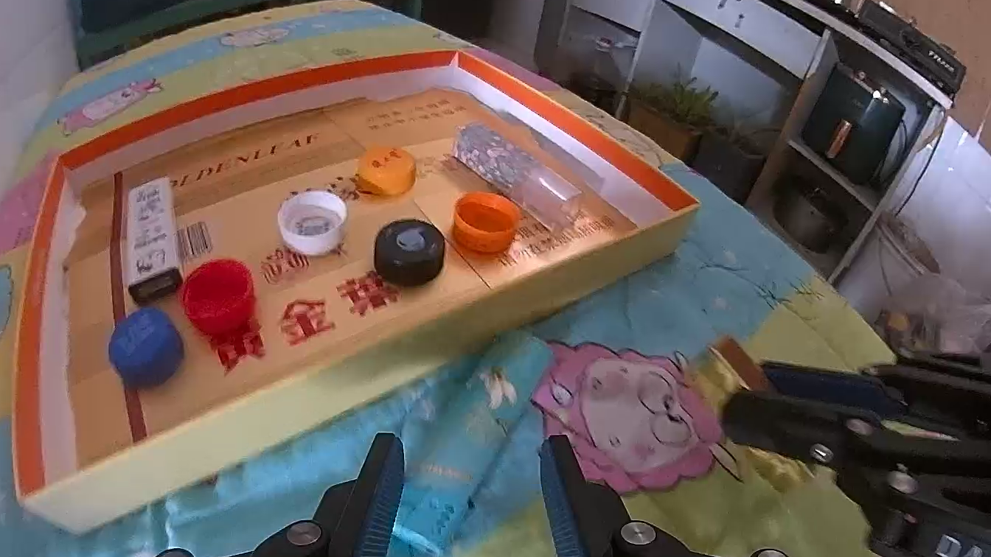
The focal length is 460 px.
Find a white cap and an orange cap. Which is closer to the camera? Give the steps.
White cap: at (313, 217), depth: about 19.1 cm
Orange cap: at (485, 217), depth: about 21.3 cm
Compare the depths: 19.1 < 21.3
Answer: white cap
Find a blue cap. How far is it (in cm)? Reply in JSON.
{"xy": [145, 351], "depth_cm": 13.2}
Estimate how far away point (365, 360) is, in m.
0.129
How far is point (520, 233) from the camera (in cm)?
21.9
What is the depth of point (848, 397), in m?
0.115
